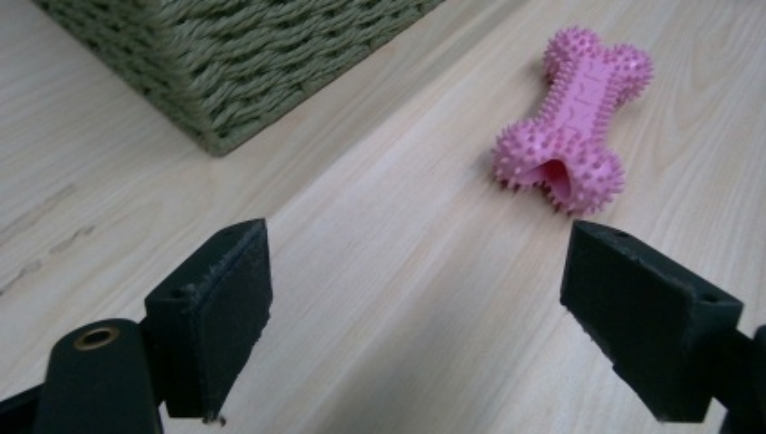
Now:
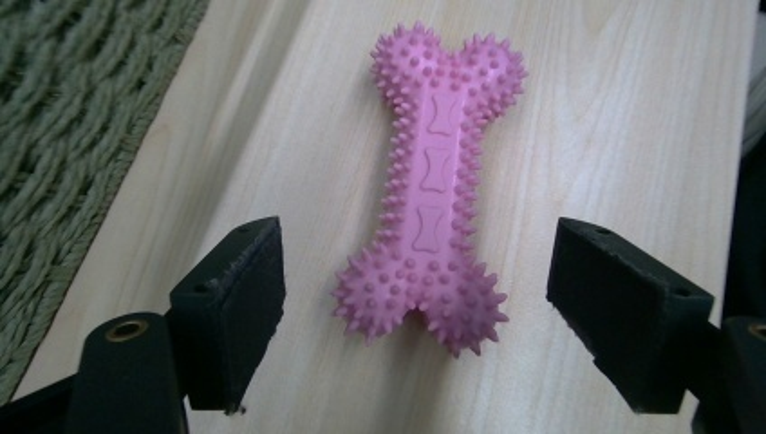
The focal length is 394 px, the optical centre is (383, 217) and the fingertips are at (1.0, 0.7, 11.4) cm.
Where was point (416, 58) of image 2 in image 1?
[583, 41]
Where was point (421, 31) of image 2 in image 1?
[589, 32]
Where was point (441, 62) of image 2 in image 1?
[599, 48]
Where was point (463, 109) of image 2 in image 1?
[610, 73]
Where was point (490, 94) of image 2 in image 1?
[628, 74]
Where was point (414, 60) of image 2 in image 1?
[582, 41]
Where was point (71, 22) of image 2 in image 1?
out of view
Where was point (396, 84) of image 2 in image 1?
[565, 52]
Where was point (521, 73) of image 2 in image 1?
[651, 71]
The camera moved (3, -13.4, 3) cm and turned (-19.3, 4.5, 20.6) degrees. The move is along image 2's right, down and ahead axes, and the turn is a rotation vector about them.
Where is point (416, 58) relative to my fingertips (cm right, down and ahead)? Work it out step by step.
In image 1: (583, 41)
Lens distortion: small
Without the rotation = (583, 41) rotated by (19.3, -4.5, -20.6) degrees = (477, -219)
Parallax in y = -219 − 58 = -277 px
Pixels from centre = -219 − 217 = -436 px
Depth = (focal length × move down − pixels from centre × move ahead) ÷ parallax = (394 × (-13.4) − (-436) × 3) ÷ (-277) = (-5279.6 − (-1308)) ÷ (-277) = -3971.6 ÷ (-277) = 14.3 cm
Right of the camera = (x − centre x) × depth ÷ focal length = (416 − 383) × 14.3 ÷ 394 = 1.2 cm
Down from the camera = (y − centre y) × depth ÷ focal length = (58 − 217) × 14.3 ÷ 394 = -5.8 cm
Offset = (right, down, depth) − fingertips = (1.2, -5.8, 14.3) − (1.0, 0.7, 11.4) = (0.2, -6.5, 2.9) cm
Between the fingers? no
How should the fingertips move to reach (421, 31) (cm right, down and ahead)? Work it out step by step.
In image 1: (589, 32)
Lens distortion: small
Without the rotation = (589, 32) rotated by (19.3, -4.5, -20.6) degrees = (481, -236)
Parallax in y = -236 − 31 = -267 px
Pixels from centre = -236 − 217 = -453 px
Depth = (focal length × move down − pixels from centre × move ahead) ÷ parallax = (394 × (-13.4) − (-453) × 3) ÷ (-267) = (-5279.6 − (-1359)) ÷ (-267) = -3920.6 ÷ (-267) = 14.7 cm
Right of the camera = (x − centre x) × depth ÷ focal length = (421 − 383) × 14.7 ÷ 394 = 1.4 cm
Down from the camera = (y − centre y) × depth ÷ focal length = (31 − 217) × 14.7 ÷ 394 = -6.9 cm
Offset = (right, down, depth) − fingertips = (1.4, -6.9, 14.7) − (1.0, 0.7, 11.4) = (0.4, -7.6, 3.3) cm
Between the fingers? no
